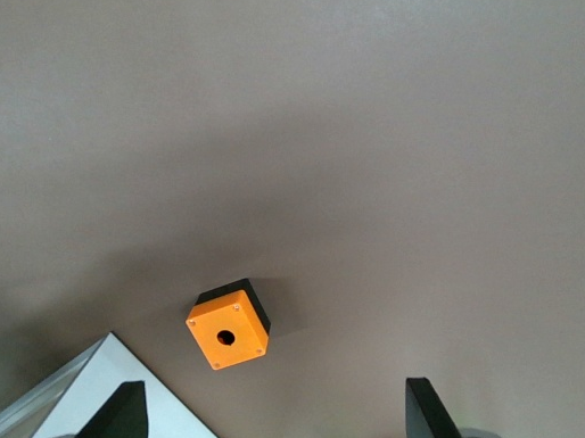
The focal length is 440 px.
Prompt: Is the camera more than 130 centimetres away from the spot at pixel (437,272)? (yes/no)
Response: no

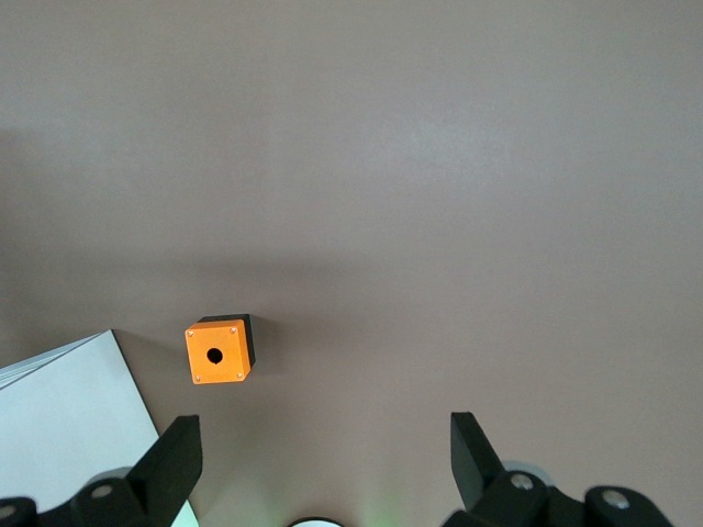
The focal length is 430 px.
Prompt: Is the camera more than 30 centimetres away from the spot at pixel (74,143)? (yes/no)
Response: yes

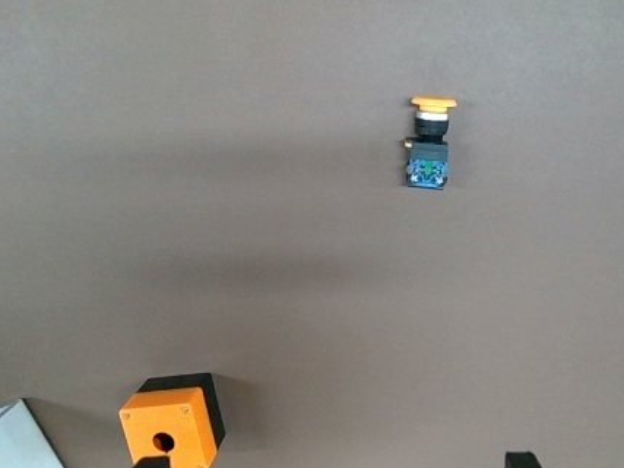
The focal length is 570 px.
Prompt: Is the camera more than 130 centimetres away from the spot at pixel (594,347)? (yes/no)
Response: no

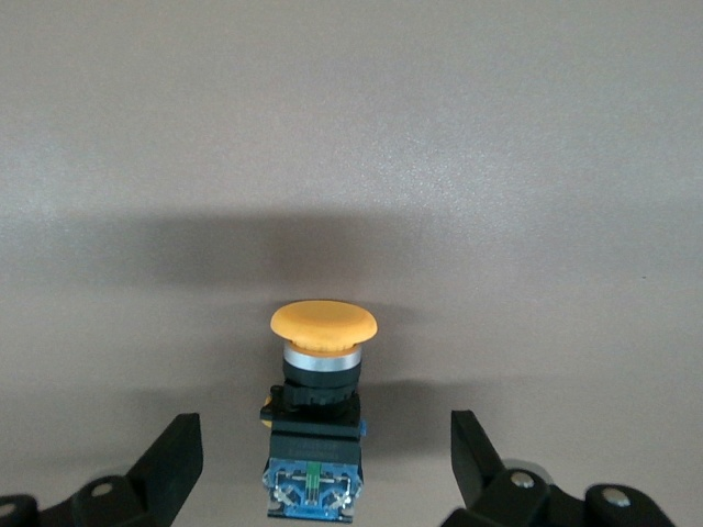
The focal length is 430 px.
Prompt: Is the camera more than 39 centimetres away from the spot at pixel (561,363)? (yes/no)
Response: no

